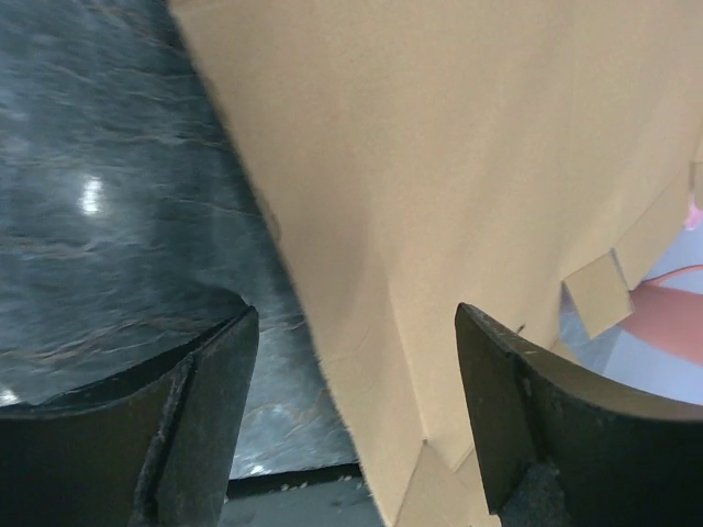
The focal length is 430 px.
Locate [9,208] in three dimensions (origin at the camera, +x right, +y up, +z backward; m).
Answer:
(-0.078, 0.013, -0.096)

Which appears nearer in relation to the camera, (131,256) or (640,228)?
(131,256)

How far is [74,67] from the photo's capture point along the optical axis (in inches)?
3.78

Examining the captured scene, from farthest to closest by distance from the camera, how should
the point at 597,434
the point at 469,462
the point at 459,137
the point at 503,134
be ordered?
the point at 469,462 → the point at 503,134 → the point at 459,137 → the point at 597,434

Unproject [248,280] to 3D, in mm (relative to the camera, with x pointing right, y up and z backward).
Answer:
(-37, -5, -146)

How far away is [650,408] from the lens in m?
0.07

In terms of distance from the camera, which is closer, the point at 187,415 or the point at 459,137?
the point at 187,415

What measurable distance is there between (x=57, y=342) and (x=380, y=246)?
0.12 meters

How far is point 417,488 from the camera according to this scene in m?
0.25

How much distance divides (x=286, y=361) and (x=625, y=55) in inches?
12.11

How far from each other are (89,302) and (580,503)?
0.12 meters

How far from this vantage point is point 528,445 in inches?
3.39

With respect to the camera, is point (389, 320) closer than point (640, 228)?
Yes

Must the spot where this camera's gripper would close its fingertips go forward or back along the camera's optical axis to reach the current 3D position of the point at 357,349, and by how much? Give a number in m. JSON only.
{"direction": "forward", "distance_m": 0.039}

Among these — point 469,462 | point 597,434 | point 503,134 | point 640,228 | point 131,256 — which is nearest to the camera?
point 597,434

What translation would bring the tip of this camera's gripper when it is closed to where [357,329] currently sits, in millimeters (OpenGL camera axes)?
(2, -9, -37)

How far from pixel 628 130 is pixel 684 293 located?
28.2 centimetres

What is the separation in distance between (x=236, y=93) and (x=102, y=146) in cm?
3.8

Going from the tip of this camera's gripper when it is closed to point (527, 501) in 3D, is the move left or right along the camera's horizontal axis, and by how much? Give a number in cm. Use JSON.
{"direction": "right", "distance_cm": 3.6}

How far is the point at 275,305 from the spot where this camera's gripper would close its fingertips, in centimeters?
3.0

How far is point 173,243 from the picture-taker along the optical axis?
4.89 inches

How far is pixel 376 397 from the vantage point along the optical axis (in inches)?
8.20

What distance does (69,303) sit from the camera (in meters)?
0.11

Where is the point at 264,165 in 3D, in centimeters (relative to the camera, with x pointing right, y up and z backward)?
(-2.9, 3.1, -13.4)

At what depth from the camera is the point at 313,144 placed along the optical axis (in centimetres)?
14.6

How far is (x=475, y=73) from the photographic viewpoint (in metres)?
0.20

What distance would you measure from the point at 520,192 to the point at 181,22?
0.692 ft
